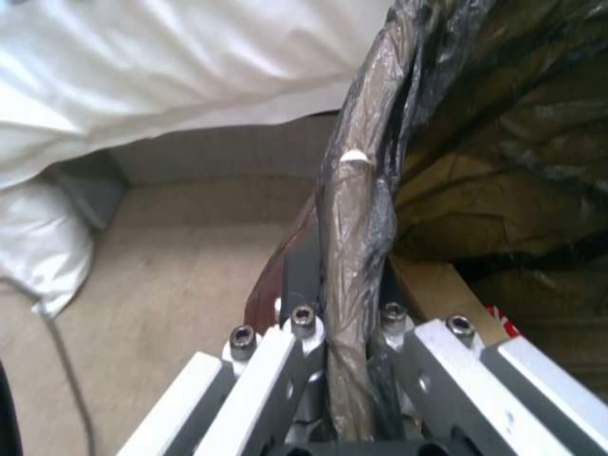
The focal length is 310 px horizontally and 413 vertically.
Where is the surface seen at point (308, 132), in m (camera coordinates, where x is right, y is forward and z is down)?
(0.010, 0.590, -0.140)

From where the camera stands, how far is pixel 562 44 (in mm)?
148

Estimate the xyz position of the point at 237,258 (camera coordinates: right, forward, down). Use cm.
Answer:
(-12.8, 60.7, 4.2)

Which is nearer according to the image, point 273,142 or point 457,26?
point 457,26

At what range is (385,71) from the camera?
11.8 cm

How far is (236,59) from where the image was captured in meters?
0.404

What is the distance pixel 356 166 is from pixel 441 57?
5.6cm

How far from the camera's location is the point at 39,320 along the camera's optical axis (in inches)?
24.19

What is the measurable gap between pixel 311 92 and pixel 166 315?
0.406 metres

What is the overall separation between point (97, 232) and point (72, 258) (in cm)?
9.0

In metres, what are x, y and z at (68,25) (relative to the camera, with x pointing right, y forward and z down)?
(-0.308, 0.400, -0.201)

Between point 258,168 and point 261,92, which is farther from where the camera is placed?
point 258,168

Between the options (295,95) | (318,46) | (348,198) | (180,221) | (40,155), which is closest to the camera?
(348,198)

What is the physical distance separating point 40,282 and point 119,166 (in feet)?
0.782

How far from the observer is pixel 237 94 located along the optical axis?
0.441 m

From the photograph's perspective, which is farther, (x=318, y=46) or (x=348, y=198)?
(x=318, y=46)

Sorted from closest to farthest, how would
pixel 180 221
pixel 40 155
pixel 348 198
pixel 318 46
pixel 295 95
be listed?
pixel 348 198 → pixel 318 46 → pixel 295 95 → pixel 40 155 → pixel 180 221

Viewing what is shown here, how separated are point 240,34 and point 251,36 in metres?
0.013

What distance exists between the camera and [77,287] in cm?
62.9

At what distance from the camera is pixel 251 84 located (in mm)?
425

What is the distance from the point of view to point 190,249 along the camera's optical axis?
0.640m

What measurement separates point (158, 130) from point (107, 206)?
27.4 cm

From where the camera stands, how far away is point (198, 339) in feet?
1.806
